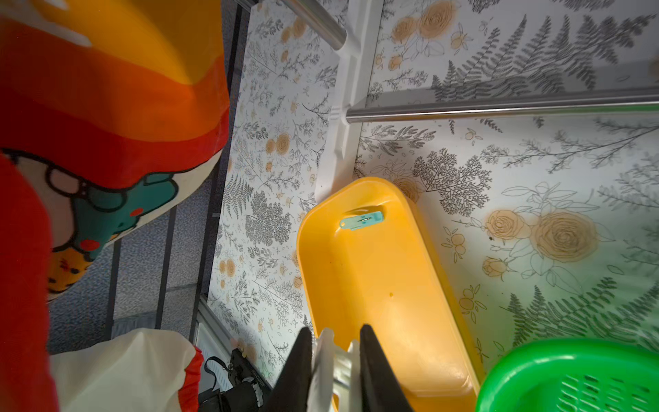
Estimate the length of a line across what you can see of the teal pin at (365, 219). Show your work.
Real size ≈ 6.0 cm
Endpoints: (340, 226), (383, 215)
Size in pixels = sqrt((383 - 340)^2 + (226 - 215)^2) = 44 px
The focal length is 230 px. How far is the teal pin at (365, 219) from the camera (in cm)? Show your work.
Depth = focal length * real size / size in pixels = 230 * 6.0 / 44 = 31.4 cm
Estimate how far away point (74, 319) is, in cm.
46.9
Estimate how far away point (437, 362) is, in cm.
25.6
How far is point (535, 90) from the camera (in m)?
0.22
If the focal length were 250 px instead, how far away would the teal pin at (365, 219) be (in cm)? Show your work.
Depth = focal length * real size / size in pixels = 250 * 6.0 / 44 = 34.1 cm
